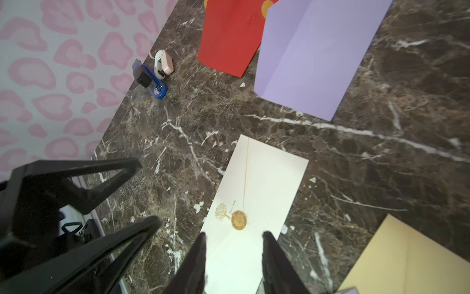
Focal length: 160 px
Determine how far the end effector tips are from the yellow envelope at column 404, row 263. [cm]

18.1 cm

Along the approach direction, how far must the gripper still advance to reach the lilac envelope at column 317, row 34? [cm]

24.0 cm

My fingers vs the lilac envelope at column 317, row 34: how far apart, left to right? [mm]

128 mm to the right

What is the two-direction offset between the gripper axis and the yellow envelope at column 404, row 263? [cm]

16.2 cm to the right / 7.4 cm down

